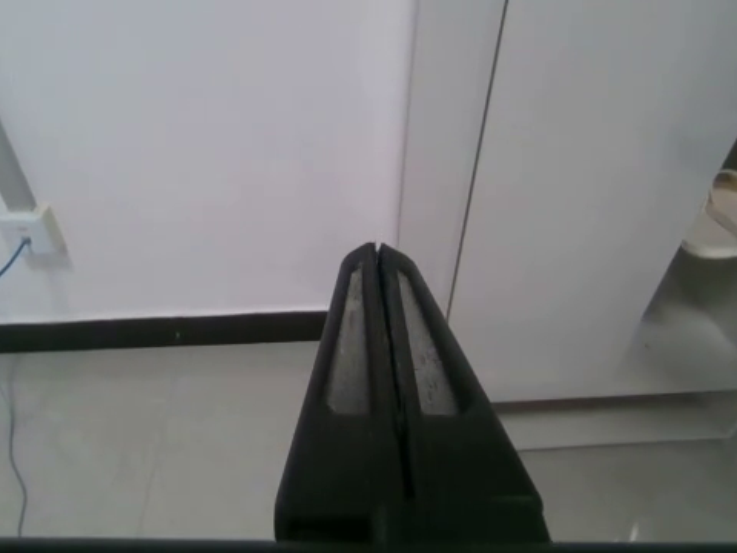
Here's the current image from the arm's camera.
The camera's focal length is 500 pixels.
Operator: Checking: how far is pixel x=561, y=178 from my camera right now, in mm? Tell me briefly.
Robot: Looks like 524 mm.
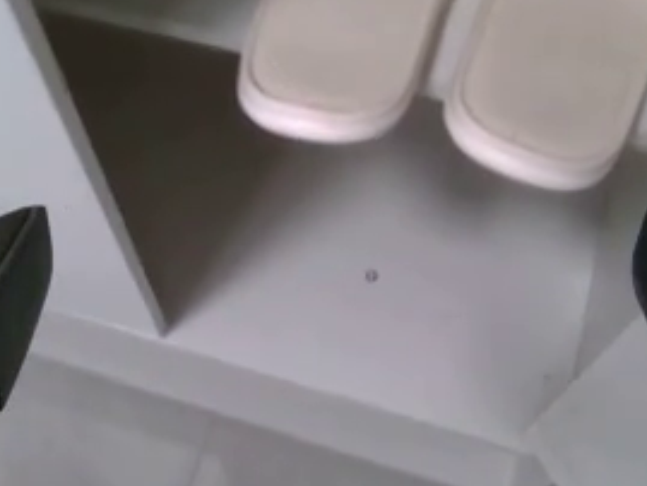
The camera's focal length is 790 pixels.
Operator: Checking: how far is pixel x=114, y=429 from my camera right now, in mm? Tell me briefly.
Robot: Looks like 642 mm.
